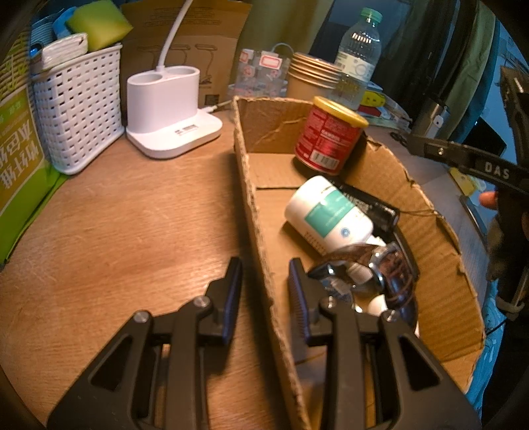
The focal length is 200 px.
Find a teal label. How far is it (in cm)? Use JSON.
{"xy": [324, 217], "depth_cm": 12.5}
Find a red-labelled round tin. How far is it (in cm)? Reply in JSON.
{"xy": [329, 136], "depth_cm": 16.0}
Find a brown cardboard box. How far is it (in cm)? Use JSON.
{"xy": [268, 126], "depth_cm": 19.1}
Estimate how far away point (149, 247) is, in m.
0.124
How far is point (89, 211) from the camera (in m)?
0.125
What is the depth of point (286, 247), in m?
0.147
